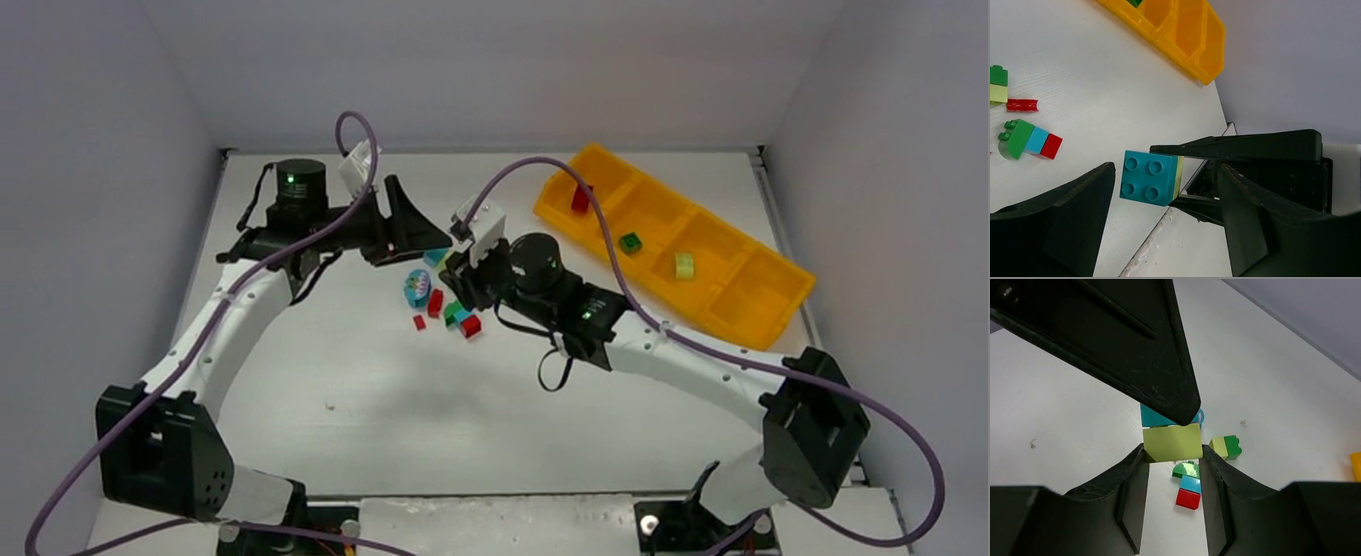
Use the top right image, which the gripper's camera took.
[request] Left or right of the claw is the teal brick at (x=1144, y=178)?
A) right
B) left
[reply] B
